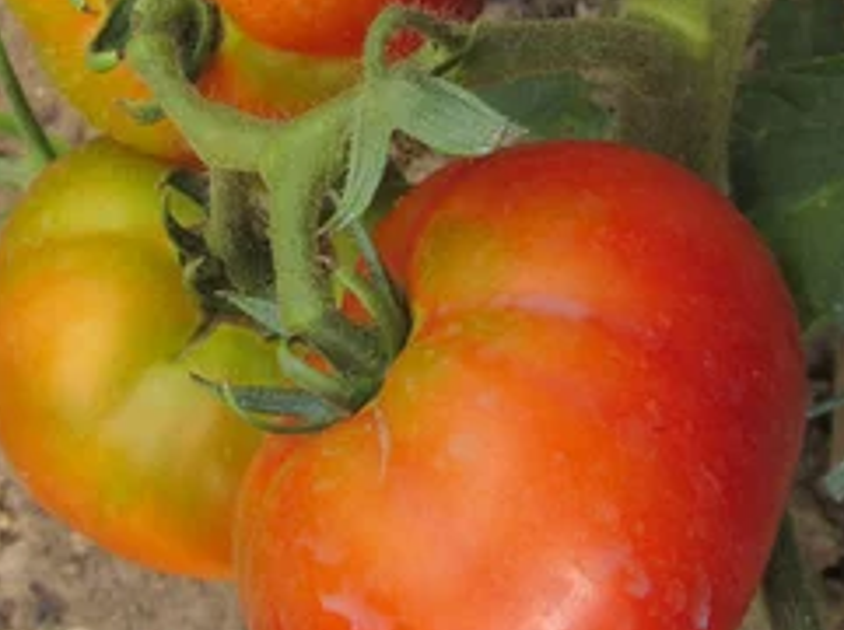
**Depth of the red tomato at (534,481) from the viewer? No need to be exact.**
37 cm

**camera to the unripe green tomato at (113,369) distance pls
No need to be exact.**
44 cm

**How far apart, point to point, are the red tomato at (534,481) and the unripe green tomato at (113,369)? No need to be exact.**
8 cm

